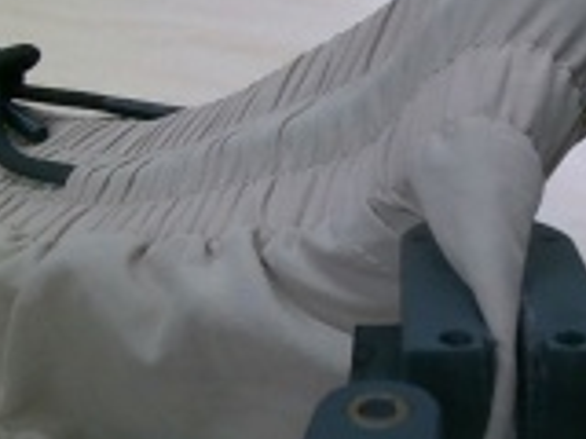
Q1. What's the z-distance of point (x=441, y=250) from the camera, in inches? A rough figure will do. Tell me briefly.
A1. Maybe 4 in.

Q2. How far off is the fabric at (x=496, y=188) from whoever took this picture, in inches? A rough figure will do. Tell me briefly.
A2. Roughly 4 in from the viewpoint.

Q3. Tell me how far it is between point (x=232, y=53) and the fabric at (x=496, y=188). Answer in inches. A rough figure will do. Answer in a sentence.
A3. My estimate is 16 in.

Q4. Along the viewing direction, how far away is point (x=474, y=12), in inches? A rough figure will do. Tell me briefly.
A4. 5 in, roughly.

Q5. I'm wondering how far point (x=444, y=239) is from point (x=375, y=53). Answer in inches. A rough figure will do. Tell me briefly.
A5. 3 in or so.

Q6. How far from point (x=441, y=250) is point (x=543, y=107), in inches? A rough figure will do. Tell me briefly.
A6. Looks like 1 in.

